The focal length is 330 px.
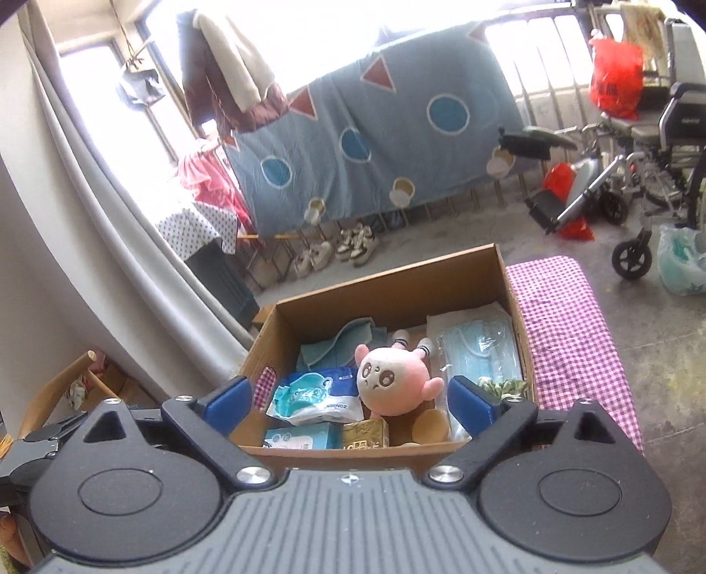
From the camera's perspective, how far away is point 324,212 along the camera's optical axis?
6.235ft

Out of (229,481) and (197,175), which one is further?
(197,175)

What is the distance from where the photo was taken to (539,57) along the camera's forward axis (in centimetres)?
101.8

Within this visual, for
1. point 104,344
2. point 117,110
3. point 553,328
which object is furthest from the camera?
point 117,110

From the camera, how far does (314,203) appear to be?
187.7cm

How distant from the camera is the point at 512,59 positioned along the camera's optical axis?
42.54 inches

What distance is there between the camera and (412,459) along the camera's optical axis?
0.772 ft

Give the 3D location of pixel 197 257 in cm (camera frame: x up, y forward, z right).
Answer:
(20.6, 143.0, -72.1)

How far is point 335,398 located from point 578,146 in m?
1.23

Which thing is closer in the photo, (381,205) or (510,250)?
(510,250)

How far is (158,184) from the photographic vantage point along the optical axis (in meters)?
1.82

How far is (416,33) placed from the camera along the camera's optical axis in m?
1.23

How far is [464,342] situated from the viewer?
39.9 centimetres

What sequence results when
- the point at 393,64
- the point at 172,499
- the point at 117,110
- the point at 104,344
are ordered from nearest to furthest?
the point at 172,499 < the point at 104,344 < the point at 393,64 < the point at 117,110

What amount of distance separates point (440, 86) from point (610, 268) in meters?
1.07

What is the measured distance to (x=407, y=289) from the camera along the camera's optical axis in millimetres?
457

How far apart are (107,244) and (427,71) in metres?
1.53

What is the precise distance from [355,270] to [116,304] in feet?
3.82

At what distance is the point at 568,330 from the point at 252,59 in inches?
54.59

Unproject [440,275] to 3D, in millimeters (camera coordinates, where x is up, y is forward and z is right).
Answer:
(35, 433, 119)

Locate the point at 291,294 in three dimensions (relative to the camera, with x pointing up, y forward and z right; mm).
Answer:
(38, 1838, -336)

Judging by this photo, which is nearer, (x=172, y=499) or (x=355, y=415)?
(x=172, y=499)

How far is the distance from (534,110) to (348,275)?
4.237 ft
